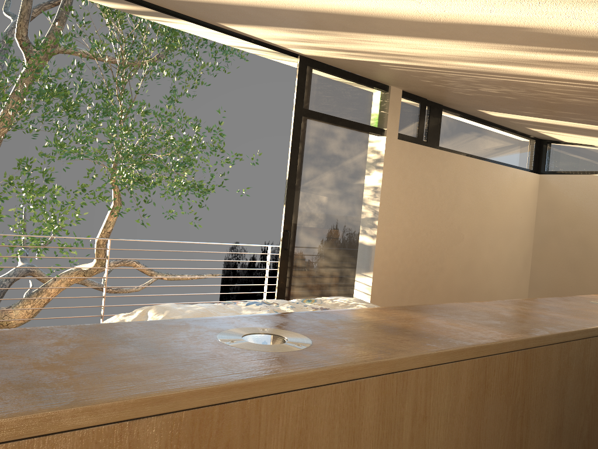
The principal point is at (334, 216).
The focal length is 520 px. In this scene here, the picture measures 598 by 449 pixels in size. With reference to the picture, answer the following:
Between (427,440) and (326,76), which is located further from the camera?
(326,76)

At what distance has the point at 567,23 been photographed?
2.23m

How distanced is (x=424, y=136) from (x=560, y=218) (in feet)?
8.12

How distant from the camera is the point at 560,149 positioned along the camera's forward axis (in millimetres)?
6843

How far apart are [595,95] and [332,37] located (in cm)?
186

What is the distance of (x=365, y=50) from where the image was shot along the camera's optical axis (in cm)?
365

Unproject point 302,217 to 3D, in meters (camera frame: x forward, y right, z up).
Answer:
(4.48, -0.29, 0.00)

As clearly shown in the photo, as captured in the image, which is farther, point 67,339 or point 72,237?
point 72,237

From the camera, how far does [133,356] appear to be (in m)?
0.62

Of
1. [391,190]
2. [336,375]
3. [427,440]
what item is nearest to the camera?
[336,375]

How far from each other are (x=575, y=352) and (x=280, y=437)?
2.46 ft

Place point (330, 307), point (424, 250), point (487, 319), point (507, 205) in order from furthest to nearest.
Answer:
point (507, 205) → point (424, 250) → point (330, 307) → point (487, 319)

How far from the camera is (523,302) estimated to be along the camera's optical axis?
4.76 ft

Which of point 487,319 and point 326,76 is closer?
point 487,319

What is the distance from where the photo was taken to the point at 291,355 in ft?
2.26

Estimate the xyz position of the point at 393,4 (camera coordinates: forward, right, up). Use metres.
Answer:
(2.47, 0.28, 1.01)

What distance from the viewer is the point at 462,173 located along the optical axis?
231 inches

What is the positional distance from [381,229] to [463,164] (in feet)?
4.80

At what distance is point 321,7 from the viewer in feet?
9.13

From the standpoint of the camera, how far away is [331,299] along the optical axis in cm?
341

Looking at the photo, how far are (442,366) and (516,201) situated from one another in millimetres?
6231

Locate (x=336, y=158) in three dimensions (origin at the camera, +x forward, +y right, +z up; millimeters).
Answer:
(4693, 15, 532)

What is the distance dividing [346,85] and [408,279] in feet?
6.81
